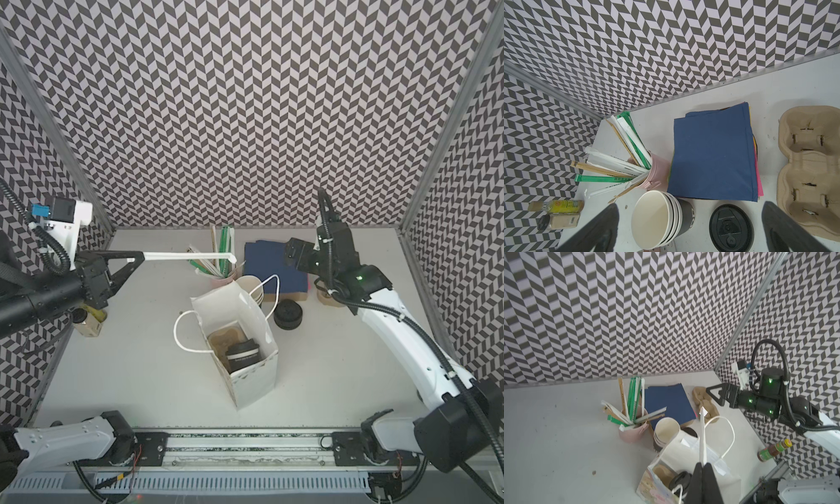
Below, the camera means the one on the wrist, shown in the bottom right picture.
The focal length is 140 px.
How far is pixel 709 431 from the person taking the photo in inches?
27.52

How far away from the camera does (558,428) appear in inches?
22.15

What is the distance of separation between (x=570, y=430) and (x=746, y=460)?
0.765 m

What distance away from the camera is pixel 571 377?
0.700 meters

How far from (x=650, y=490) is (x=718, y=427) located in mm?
471

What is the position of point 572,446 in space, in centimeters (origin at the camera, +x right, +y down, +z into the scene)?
(-32.9, 21.8, 53.4)

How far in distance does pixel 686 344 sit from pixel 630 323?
0.326m

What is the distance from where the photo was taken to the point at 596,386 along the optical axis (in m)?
0.714

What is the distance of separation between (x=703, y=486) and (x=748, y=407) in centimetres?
37.0

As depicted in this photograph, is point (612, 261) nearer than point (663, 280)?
Yes

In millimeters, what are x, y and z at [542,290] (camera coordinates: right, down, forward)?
(-351, -225, 483)

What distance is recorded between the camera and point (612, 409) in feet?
1.497

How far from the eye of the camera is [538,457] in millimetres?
497

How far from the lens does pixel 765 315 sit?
74.4 cm

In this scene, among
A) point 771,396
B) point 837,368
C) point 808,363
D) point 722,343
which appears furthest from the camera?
point 722,343

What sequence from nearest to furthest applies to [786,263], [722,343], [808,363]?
[808,363], [786,263], [722,343]

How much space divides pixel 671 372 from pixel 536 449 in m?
0.640

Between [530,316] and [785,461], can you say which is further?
[785,461]

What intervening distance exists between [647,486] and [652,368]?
22.73 inches

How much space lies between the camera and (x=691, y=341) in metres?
0.832

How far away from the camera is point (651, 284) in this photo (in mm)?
564

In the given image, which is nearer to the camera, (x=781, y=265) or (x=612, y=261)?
(x=612, y=261)

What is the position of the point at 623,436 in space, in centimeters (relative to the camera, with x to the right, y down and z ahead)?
(-17.3, 20.9, 55.6)
